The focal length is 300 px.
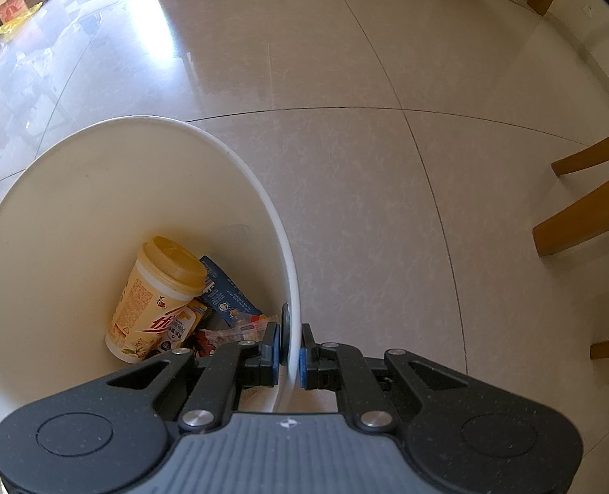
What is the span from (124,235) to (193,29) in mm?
685

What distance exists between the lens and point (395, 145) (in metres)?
0.491

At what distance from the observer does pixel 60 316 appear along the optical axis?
0.594 ft

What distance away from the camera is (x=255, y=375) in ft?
0.300

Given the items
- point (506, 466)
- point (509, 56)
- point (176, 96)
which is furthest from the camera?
point (509, 56)

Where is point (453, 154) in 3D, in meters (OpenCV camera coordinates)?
(0.277, -0.177, 0.498)

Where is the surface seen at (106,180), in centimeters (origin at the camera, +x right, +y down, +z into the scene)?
(-13.0, -4.6, 16.6)

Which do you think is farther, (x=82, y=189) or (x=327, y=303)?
(x=327, y=303)

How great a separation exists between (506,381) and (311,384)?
46.2 centimetres

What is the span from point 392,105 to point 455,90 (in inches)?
7.90

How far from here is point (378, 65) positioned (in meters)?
0.565

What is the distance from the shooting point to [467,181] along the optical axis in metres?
0.481

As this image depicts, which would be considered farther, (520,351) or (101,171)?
(520,351)

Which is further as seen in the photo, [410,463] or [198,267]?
[198,267]

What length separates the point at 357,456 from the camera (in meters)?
0.046

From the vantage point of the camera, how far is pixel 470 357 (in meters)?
0.385

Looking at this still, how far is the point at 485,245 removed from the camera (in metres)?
0.443

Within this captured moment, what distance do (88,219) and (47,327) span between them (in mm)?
94

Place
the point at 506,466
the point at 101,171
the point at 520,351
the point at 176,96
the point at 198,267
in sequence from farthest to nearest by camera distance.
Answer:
1. the point at 176,96
2. the point at 520,351
3. the point at 198,267
4. the point at 101,171
5. the point at 506,466

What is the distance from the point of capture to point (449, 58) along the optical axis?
60.7cm

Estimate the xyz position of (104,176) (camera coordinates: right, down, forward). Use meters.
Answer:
(-0.129, -0.048, 0.162)

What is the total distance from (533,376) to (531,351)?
0.047 metres

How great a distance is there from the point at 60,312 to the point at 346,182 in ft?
1.352
